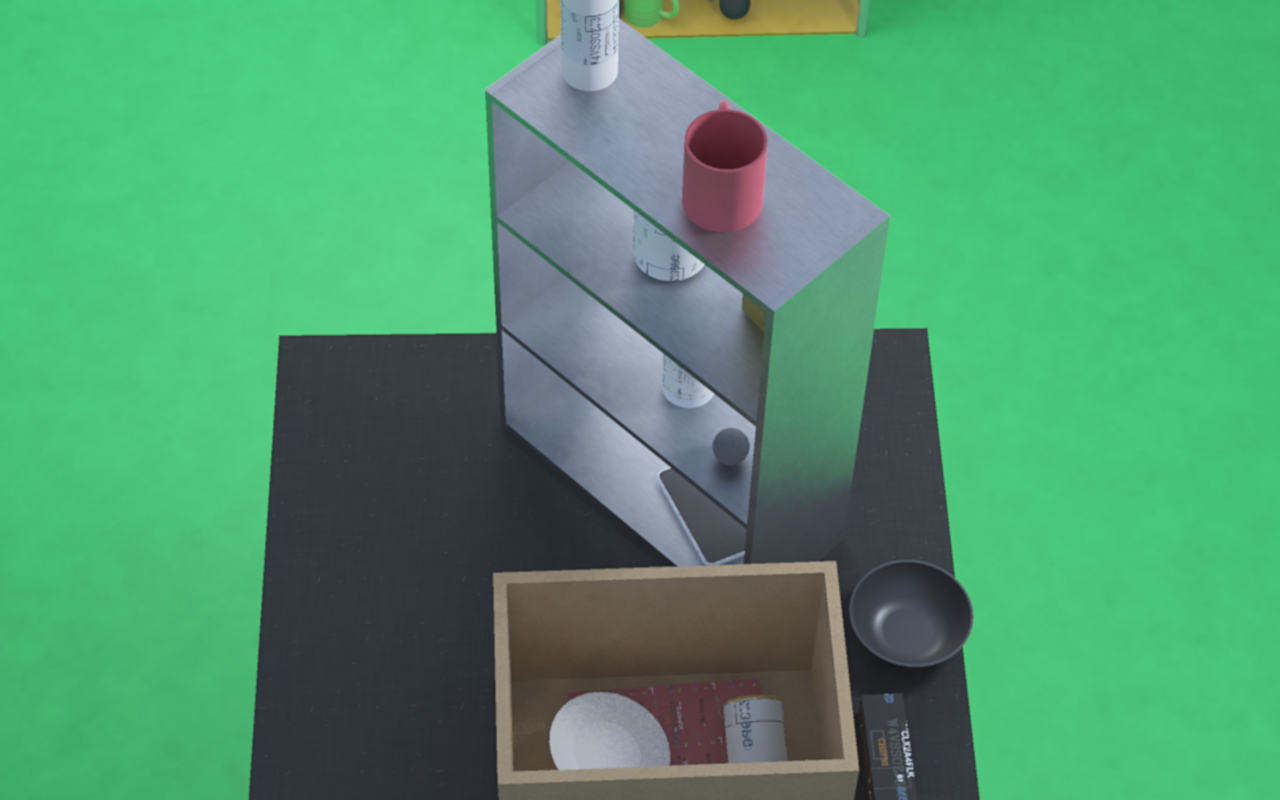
depth at the bowl @ (911, 613) ... 317 centimeters
point (798, 736) depth (from camera) ... 308 centimeters
camera depth of the mug @ (724, 169) ... 276 centimeters
the ball @ (731, 446) distance from viewpoint ... 301 centimeters
lens-to-plate @ (607, 734) distance ... 303 centimeters
